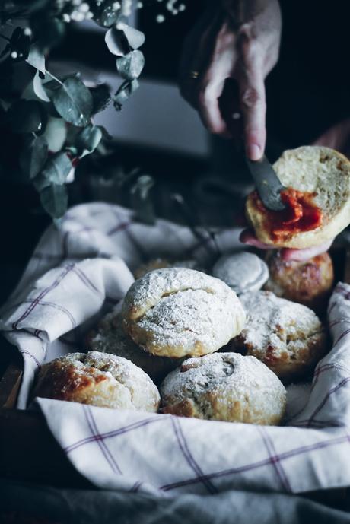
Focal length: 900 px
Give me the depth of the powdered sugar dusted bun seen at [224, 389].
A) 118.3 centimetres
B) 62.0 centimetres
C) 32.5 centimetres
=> B) 62.0 centimetres
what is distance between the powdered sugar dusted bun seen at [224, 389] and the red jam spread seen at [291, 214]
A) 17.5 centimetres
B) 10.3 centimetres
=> A) 17.5 centimetres
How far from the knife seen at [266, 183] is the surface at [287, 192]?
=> 1.9 centimetres
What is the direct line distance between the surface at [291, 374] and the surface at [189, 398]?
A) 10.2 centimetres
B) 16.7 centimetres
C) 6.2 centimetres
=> A) 10.2 centimetres
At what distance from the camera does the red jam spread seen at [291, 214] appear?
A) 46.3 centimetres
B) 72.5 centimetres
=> B) 72.5 centimetres
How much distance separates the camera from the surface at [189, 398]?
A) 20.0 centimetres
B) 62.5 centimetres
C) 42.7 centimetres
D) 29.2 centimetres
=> B) 62.5 centimetres
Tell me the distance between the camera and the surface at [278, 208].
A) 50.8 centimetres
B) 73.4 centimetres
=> B) 73.4 centimetres
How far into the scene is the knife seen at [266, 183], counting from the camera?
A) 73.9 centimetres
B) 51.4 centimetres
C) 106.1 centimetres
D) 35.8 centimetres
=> A) 73.9 centimetres
